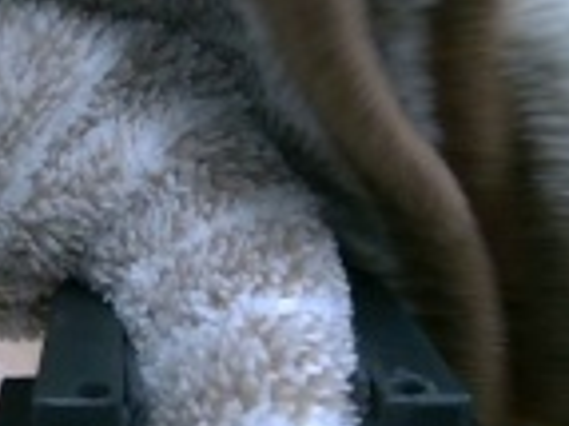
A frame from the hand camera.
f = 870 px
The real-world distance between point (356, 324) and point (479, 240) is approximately 1.7 cm.
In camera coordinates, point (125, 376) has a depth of 7.7 cm.
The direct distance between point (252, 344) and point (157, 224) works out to 1.5 cm.
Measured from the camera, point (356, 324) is 8.6 cm away.
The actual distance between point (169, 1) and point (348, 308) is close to 3.4 cm.
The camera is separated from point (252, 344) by 7.8 cm.
